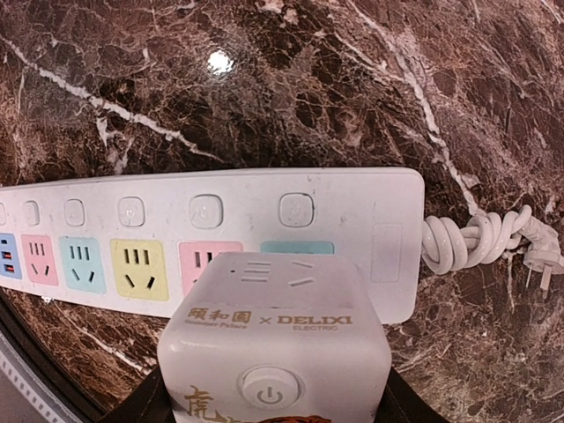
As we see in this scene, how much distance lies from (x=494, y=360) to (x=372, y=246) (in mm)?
158

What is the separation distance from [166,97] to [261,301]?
0.140 meters

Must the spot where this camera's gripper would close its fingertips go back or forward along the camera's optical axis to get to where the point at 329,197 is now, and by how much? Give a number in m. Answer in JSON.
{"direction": "forward", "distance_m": 0.039}

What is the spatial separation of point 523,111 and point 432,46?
0.075 m

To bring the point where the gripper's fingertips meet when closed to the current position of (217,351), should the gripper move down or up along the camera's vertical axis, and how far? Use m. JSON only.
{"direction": "up", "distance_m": 0.021}

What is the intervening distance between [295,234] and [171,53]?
0.428ft

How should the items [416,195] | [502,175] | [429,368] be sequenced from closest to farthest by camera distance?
[416,195], [502,175], [429,368]

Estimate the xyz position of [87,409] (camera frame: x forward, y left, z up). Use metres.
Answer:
(0.214, 0.183, -0.193)

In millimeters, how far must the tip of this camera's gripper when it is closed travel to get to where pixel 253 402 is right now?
32

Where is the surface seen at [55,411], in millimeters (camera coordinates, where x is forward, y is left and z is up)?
(221, 239, -218)

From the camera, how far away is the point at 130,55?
161mm

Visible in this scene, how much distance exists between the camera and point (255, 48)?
0.506 feet

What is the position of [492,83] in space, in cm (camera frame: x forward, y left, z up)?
(14.1, -13.5, 7.9)

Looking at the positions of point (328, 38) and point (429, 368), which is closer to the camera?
point (328, 38)

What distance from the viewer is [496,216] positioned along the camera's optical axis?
0.437 ft

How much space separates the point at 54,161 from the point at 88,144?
0.122 feet

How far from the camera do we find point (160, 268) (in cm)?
14.7

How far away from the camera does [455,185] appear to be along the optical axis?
0.154 m

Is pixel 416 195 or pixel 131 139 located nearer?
pixel 416 195

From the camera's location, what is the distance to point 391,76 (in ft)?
0.488

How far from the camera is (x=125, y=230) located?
0.478ft

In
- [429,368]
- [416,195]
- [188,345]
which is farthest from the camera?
[429,368]

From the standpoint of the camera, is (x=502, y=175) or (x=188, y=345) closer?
(x=188, y=345)

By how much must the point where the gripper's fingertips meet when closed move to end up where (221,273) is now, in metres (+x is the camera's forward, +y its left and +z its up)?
(0.001, 0.017, 0.032)

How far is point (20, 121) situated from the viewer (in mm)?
177

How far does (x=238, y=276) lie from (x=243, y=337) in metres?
0.032

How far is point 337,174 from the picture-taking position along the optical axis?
0.430ft
